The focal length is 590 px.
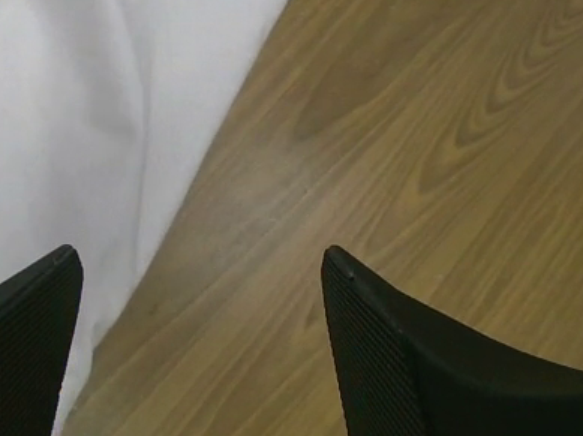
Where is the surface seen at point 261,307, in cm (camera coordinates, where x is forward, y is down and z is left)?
(26.4, 4.0, 1.4)

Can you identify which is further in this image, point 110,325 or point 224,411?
point 224,411

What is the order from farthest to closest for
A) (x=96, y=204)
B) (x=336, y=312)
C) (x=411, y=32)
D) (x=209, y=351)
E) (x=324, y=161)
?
(x=411, y=32) → (x=324, y=161) → (x=209, y=351) → (x=96, y=204) → (x=336, y=312)

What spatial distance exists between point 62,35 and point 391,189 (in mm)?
171

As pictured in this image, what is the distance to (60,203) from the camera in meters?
0.215

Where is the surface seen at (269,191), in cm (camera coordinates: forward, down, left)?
(26.6, -1.2, 1.1)

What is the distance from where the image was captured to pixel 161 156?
0.762ft

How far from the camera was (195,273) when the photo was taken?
9.80 inches

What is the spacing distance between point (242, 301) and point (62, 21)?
138 mm

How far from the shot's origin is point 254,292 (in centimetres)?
26.2

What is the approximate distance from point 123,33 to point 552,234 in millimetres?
265

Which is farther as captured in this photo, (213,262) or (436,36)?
(436,36)

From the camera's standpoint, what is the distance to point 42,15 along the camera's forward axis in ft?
0.689

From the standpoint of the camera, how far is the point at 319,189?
0.279m

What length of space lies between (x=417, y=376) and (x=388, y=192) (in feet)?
0.728

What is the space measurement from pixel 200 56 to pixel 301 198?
8.0 cm

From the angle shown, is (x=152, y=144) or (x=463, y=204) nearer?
(x=152, y=144)

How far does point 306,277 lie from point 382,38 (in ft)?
0.412

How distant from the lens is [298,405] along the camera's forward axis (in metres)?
0.274

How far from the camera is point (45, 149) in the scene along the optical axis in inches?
8.34

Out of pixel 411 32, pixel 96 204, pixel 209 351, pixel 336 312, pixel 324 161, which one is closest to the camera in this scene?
pixel 336 312

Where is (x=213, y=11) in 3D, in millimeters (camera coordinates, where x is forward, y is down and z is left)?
(239, -87, 33)

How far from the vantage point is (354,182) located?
0.288 m
